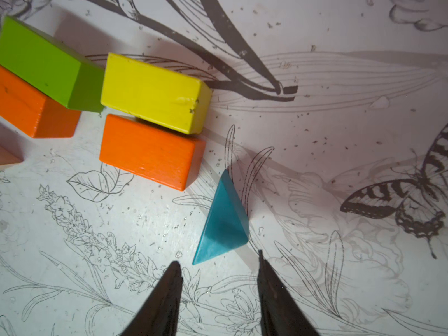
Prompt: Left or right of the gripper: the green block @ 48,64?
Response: Left.

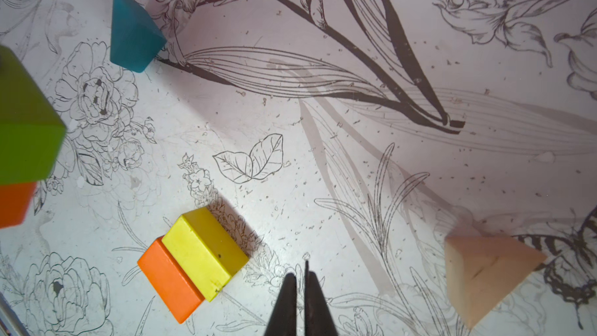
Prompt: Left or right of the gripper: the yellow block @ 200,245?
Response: Left.

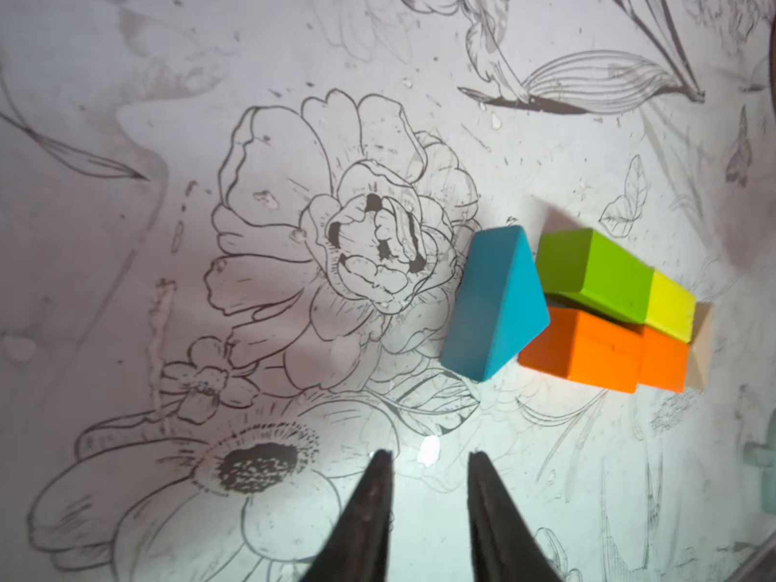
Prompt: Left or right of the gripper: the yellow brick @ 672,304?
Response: Right.

